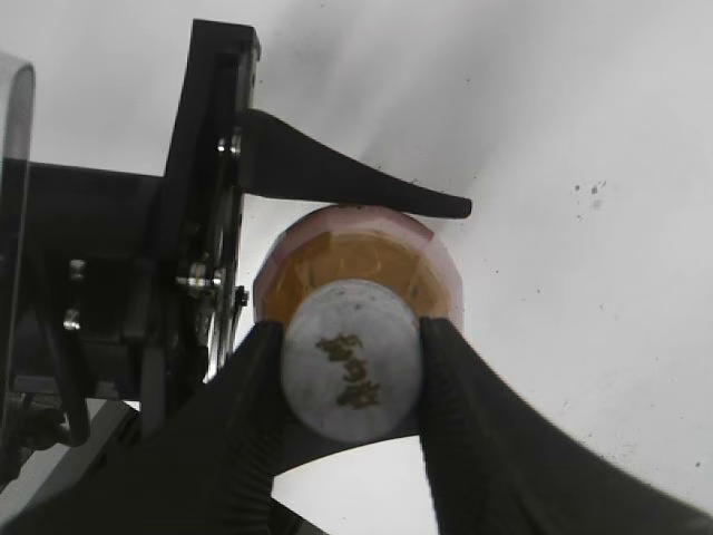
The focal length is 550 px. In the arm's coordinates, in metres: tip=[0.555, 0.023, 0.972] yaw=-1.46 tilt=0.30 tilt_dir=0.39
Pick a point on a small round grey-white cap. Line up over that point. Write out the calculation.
Small round grey-white cap: at (353, 359)
Going straight down, the gripper lands at: (353, 362)
Gap right in the picture ≈ 0.001 m
Gap up in the picture ≈ 0.006 m
Picture right, in the arm's axes = (cos(yaw), sin(yaw)) = (cos(-1.46), sin(-1.46)) = (0.111, -0.994)
Picture up, in the arm's axes = (-sin(yaw), cos(yaw)) = (0.994, 0.111)
Move = gap right × picture right + gap up × picture up = 0.001 × (0.111, -0.994) + 0.006 × (0.994, 0.111) = (0.006, 0.000) m
Target = tip + move = (0.555, 0.023) + (0.006, 0.000) = (0.561, 0.023) m
Distance to move = √(0.006² + 0.000²) = 0.006 m
Lined up already (within 0.02 m)? 0.006 < 0.02, so yes
